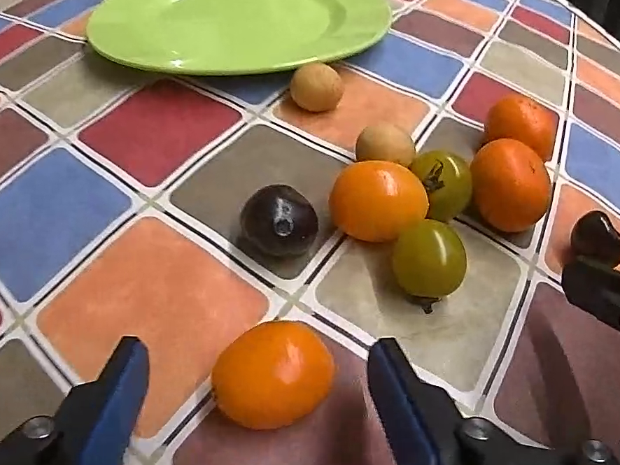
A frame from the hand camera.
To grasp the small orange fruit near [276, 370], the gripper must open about 3 centimetres.
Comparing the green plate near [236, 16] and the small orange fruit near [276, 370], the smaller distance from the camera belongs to the small orange fruit.
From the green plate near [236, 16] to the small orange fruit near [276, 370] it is 27 centimetres.
